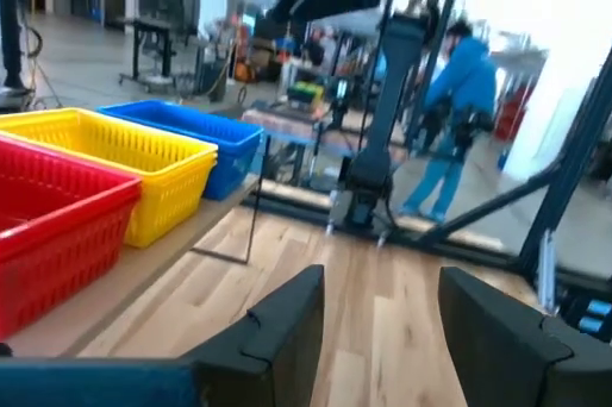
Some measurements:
I can touch the yellow basket @ [67, 136] with my fingertips by moving 11.3 in left, 0.2 in up and 10.9 in forward.
The blue basket @ [230, 168] is located 13.6 in from the end effector's fingertips.
The Euclidean distance from the gripper fingertips to the red basket @ [58, 196] is 10.9 in.
